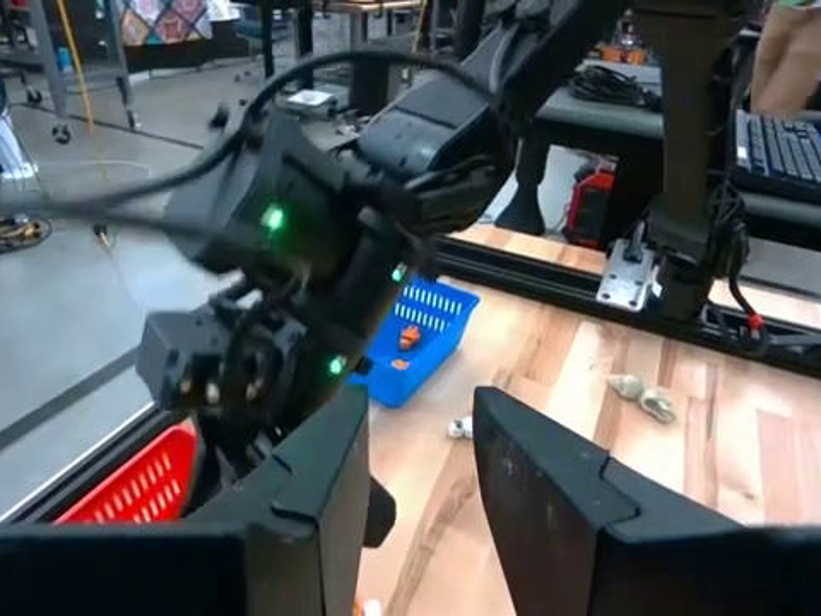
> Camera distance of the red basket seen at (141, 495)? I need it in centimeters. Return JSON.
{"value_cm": 37.3}
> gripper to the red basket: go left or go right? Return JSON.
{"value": "left"}
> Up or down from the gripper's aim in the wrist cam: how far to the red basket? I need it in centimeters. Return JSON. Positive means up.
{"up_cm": -18.8}
